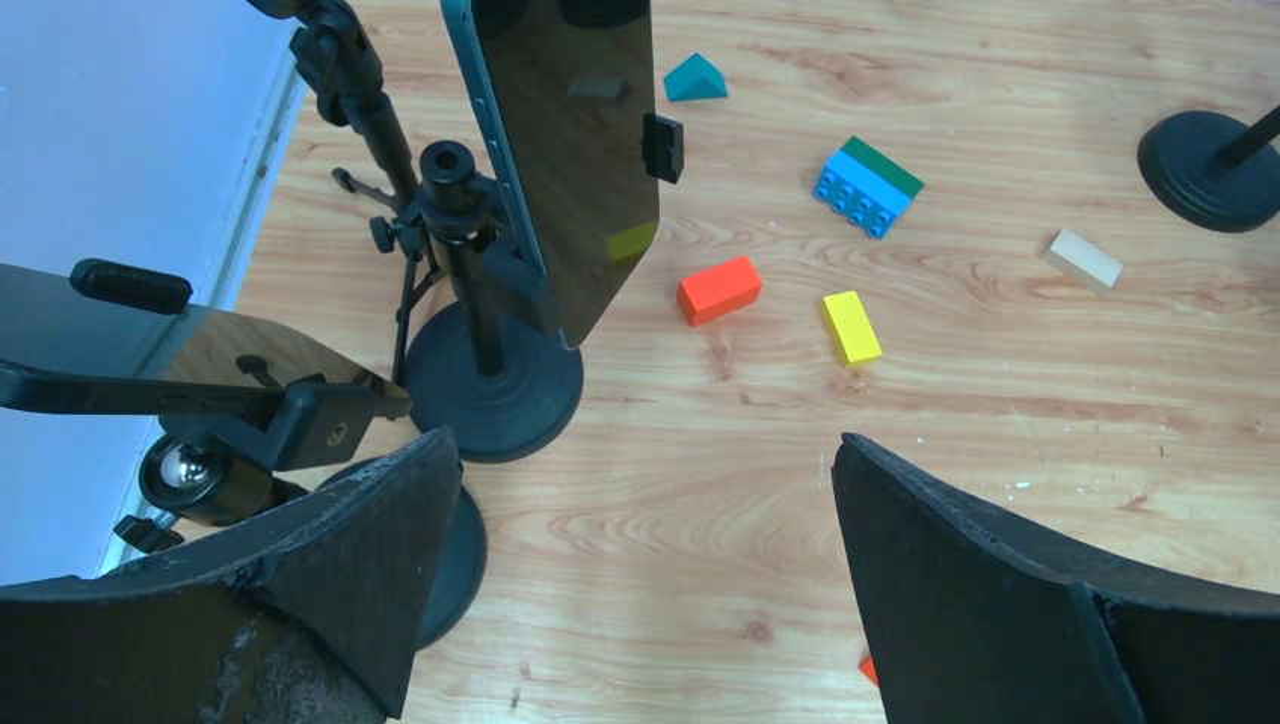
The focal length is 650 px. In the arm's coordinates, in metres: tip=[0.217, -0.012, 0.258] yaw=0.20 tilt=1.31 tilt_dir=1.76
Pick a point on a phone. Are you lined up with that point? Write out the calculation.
Phone: at (553, 53)
Where the gripper would land if lowered vertically: (624, 574)
Gap right in the picture ≈ -0.025 m
Gap up in the picture ≈ 0.088 m
Picture right, in the arm's axes = (cos(yaw), sin(yaw)) = (cos(0.20), sin(0.20)) = (0.980, 0.199)
Picture up, in the arm's axes = (-sin(yaw), cos(yaw)) = (-0.199, 0.980)
Move = gap right × picture right + gap up × picture up = -0.025 × (0.980, 0.199) + 0.088 × (-0.199, 0.980) = (-0.042, 0.081) m
New position = tip + move = (0.217, -0.012) + (-0.042, 0.081) = (0.175, 0.069) m
Length of the move = √((-0.042)² + 0.081²) = 0.091 m
Lined up (within 0.02 m)? 0.091 ≥ 0.02, so no
